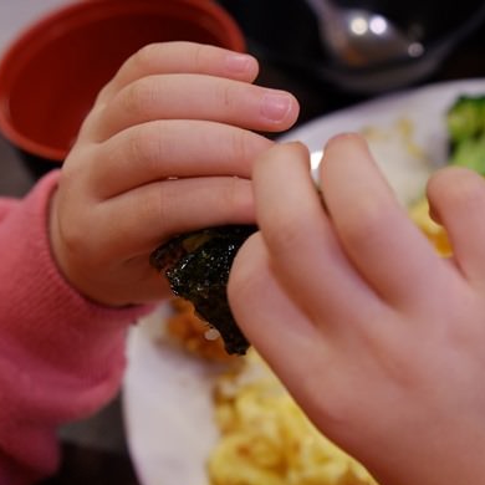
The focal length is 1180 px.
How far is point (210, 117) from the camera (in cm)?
24.5
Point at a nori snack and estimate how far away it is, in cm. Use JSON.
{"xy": [205, 275], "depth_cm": 23.0}
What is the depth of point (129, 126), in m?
0.258
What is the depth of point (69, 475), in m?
0.366
